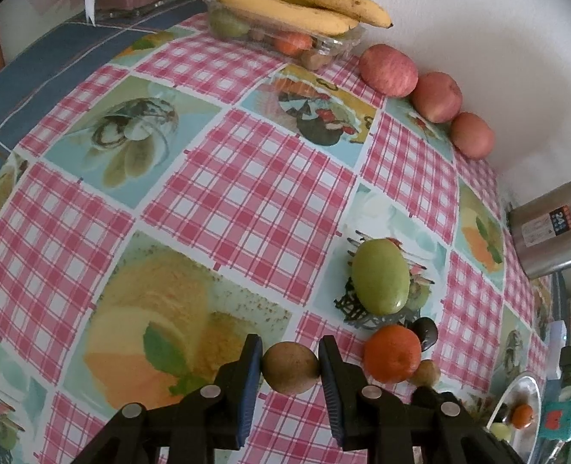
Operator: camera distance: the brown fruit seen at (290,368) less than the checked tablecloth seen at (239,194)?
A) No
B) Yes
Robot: B) Yes
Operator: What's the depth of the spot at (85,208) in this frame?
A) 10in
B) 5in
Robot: B) 5in
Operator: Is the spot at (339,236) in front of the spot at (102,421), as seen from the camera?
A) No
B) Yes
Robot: A) No
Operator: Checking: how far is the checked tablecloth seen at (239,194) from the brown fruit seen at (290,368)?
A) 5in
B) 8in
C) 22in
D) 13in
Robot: A) 5in
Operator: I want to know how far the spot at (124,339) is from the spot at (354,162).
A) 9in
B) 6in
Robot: A) 9in
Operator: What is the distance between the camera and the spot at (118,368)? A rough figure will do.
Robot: 4in.
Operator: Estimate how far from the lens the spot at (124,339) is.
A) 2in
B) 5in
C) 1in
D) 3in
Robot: B) 5in
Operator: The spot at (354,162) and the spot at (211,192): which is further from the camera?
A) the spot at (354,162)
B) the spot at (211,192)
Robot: A) the spot at (354,162)
